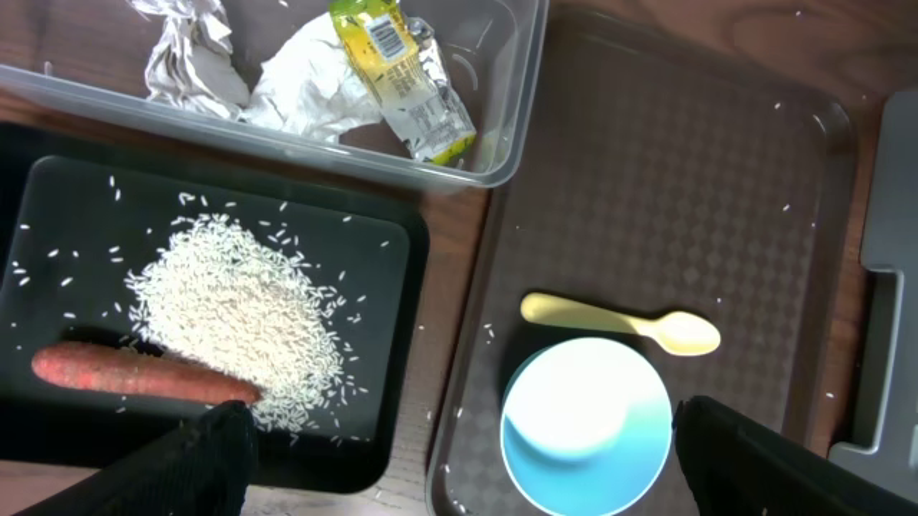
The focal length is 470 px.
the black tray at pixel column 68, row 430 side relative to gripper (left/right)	left
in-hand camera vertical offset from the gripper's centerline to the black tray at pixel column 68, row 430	15.7 cm down
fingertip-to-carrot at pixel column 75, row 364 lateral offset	23.5 cm to the left
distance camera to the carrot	28.0 cm
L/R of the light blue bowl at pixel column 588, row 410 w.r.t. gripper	right
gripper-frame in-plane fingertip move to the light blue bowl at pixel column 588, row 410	9.5 cm to the right, 18.3 cm down
